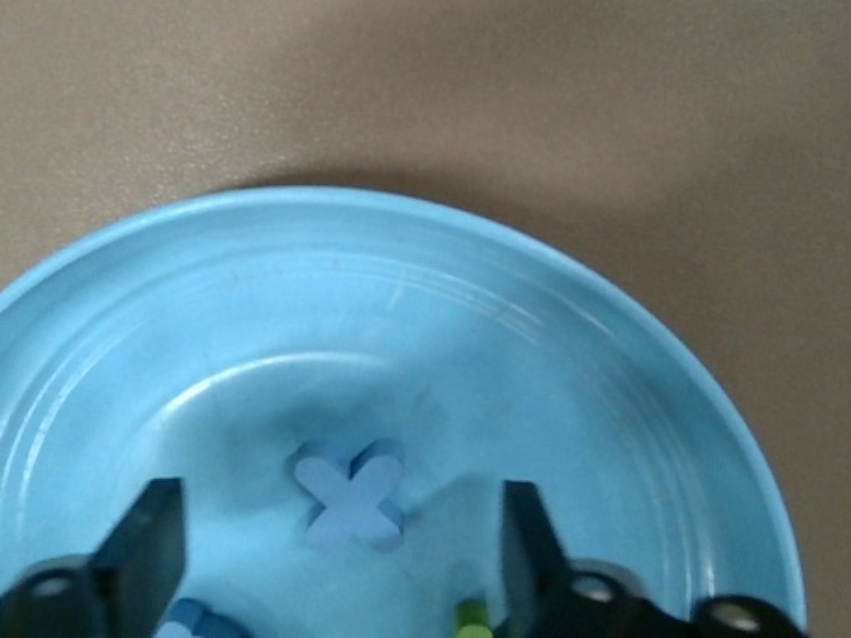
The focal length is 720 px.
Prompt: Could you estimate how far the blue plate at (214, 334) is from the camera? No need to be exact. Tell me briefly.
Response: The range from the camera to the blue plate at (214, 334) is 161 mm.

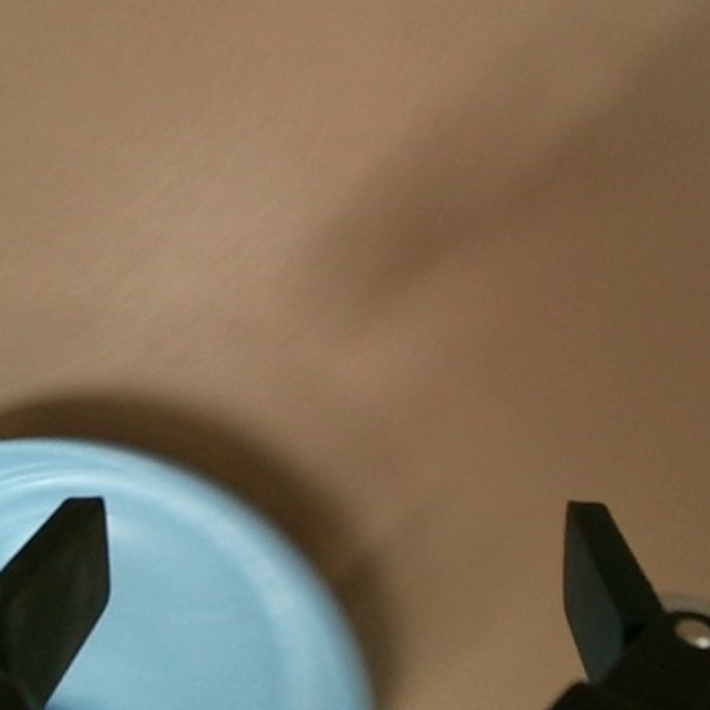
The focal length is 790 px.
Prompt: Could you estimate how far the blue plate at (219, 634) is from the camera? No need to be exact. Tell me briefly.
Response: The range from the camera to the blue plate at (219, 634) is 273 mm.

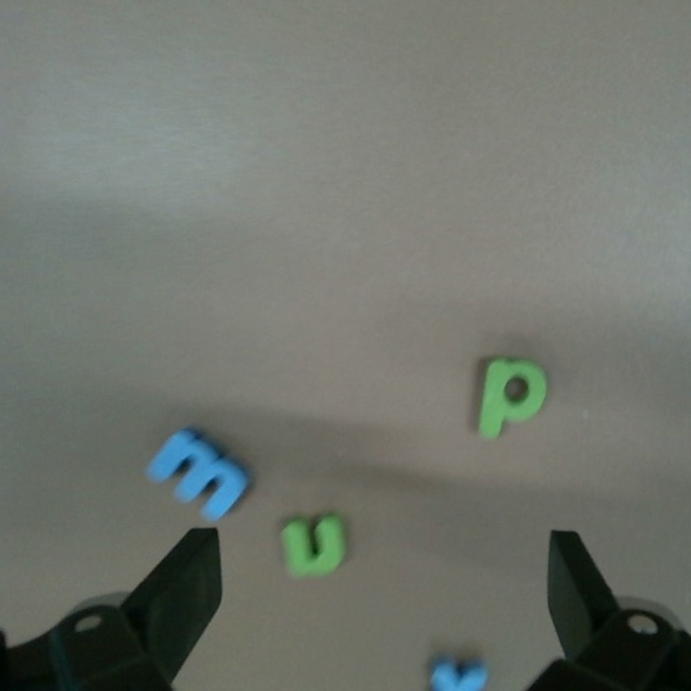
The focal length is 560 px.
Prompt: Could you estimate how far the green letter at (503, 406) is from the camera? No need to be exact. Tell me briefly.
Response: The range from the camera to the green letter at (503, 406) is 224 mm.

